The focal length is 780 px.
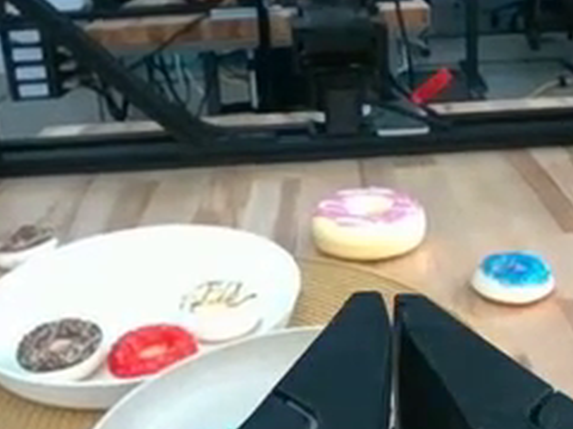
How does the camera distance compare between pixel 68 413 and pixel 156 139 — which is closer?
pixel 68 413

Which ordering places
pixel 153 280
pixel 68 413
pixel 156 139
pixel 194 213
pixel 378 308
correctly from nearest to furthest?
1. pixel 378 308
2. pixel 68 413
3. pixel 153 280
4. pixel 194 213
5. pixel 156 139

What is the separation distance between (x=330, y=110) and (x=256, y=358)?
411 mm

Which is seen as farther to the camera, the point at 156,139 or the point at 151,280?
the point at 156,139

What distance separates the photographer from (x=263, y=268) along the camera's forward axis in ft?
1.628

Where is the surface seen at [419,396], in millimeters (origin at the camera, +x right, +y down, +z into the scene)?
(15, 20, 86)

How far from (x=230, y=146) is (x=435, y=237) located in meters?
0.273

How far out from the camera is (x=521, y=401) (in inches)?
2.80

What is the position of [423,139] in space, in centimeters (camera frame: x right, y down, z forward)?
(13.5, -7.3, 75.2)

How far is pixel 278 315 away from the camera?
0.438 meters

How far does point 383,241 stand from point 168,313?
15.8cm

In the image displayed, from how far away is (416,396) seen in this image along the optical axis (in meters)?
0.086

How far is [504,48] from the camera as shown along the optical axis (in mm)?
4382

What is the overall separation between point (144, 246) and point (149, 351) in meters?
0.141

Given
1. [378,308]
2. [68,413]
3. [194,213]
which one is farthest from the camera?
[194,213]

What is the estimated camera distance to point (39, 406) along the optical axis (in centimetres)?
40.2

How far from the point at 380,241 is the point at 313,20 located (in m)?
0.262

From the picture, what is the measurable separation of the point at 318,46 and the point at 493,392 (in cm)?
66.2

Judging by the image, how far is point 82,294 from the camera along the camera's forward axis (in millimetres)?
492

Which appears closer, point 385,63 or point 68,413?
point 68,413

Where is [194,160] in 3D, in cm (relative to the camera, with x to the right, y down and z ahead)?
(-8.9, -5.3, 77.6)

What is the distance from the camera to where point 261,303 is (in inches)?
17.82

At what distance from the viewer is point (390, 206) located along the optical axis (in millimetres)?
567
